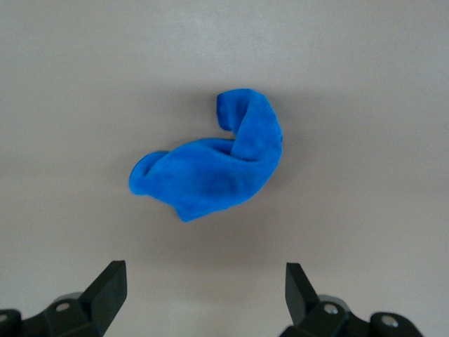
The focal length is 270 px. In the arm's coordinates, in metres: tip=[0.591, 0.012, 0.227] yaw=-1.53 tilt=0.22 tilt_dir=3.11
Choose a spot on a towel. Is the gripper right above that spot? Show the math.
Towel: pixel (208, 175)
Where the gripper would land: (218, 166)
Error right in the image ≈ -0.014 m
Error up in the image ≈ -0.012 m
Image right, in the arm's axes = (cos(yaw), sin(yaw)) = (cos(-1.53), sin(-1.53)) = (0.041, -0.999)
Image up, in the arm's axes = (-sin(yaw), cos(yaw)) = (0.999, 0.041)
Move = error right × image right + error up × image up = -0.014 × (0.041, -0.999) + (-0.012) × (0.999, 0.041) = (-0.013, 0.013) m
New position = tip + move = (0.591, 0.012) + (-0.013, 0.013) = (0.578, 0.025) m
Distance to move = √((-0.013)² + 0.013²) = 0.018 m
Lined up (within 0.02 m)? 0.018 < 0.02, so yes
